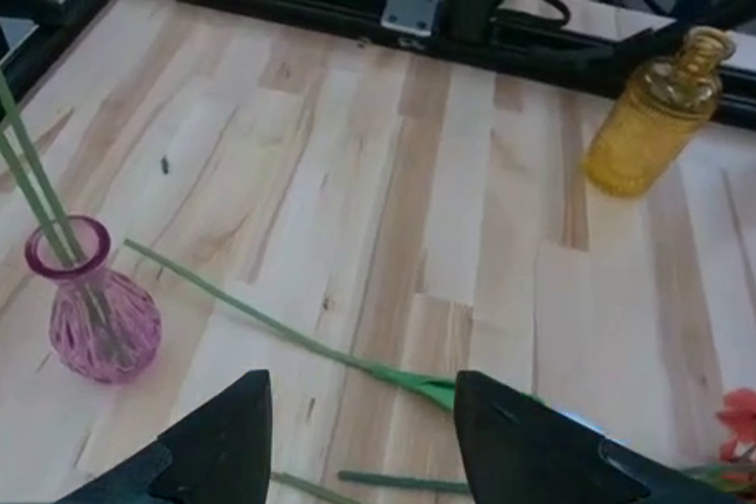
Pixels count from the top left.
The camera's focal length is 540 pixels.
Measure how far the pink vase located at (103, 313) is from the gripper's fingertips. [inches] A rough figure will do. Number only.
8

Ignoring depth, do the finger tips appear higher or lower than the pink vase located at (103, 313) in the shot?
lower

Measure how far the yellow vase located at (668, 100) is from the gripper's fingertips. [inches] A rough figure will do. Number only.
16

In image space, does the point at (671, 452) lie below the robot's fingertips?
yes

